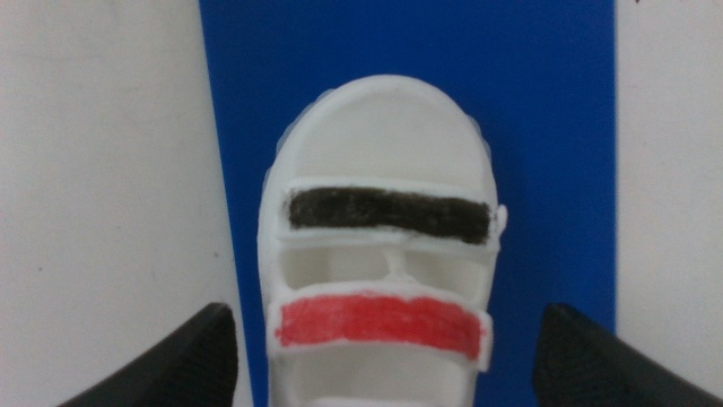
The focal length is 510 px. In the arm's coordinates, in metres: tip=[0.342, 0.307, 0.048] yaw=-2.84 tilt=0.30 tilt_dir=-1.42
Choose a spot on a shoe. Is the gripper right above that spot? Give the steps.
Shoe: at (390, 344)
Where the gripper would land: (390, 338)
Error right in the picture ≈ -0.002 m
Error up in the picture ≈ 0.005 m
Picture right, in the arm's axes = (cos(yaw), sin(yaw)) = (cos(-2.84), sin(-2.84)) = (-0.955, -0.297)
Picture up, in the arm's axes = (-sin(yaw), cos(yaw)) = (0.297, -0.955)
Move = error right · picture right + error up · picture up = -0.002 · (-0.955, -0.297) + 0.005 · (0.297, -0.955) = (0.003, -0.004) m
Goal = tip + move = (0.342, 0.307) + (0.003, -0.004) = (0.345, 0.303) m
Distance to move = √(0.003² + (-0.004)²) = 0.005 m
Lined up (within 0.02 m)? 0.005 < 0.02, so yes
